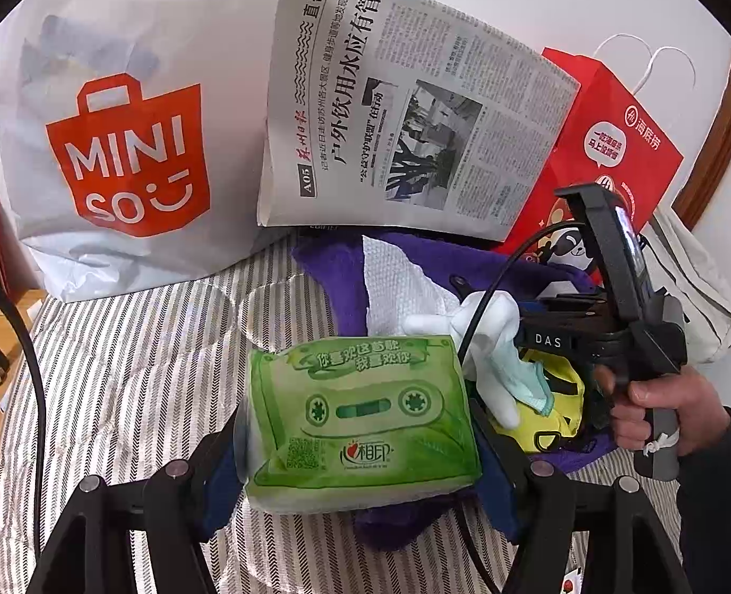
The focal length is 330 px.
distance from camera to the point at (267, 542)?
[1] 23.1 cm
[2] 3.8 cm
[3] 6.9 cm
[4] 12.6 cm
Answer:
[4]
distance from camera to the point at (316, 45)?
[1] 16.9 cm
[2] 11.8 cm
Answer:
[1]
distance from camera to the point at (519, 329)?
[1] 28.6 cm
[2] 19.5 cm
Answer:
[2]
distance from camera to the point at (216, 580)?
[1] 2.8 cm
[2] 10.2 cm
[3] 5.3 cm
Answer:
[2]
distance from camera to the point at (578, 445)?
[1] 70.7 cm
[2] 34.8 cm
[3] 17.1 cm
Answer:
[3]
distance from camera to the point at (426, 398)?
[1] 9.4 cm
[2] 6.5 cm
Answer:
[1]
